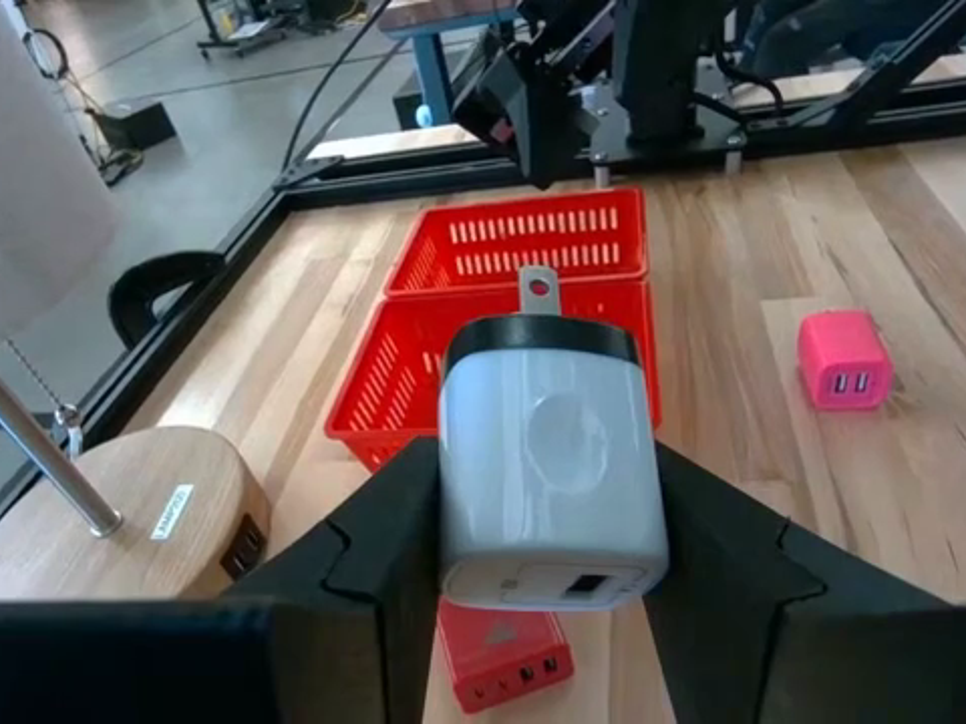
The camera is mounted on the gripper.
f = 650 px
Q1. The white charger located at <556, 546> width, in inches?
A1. 1.2 in

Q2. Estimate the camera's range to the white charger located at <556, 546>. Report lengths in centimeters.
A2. 8.2 cm

